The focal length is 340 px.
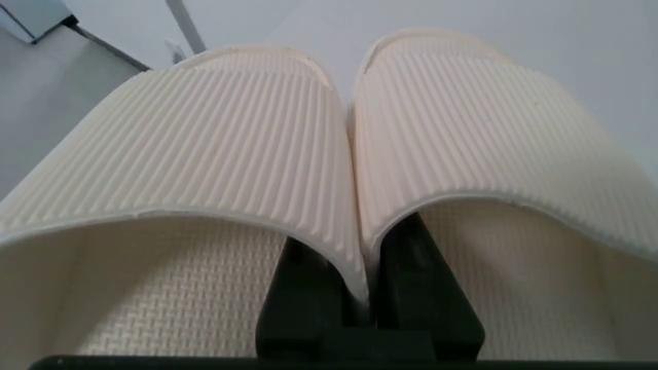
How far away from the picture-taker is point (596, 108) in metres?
0.259

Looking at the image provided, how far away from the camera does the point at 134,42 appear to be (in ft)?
2.579

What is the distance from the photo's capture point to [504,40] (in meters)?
0.312

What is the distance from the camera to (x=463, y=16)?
330mm

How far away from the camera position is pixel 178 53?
707 millimetres

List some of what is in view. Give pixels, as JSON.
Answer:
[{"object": "slippers", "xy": [236, 134]}]

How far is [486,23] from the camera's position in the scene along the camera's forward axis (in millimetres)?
321
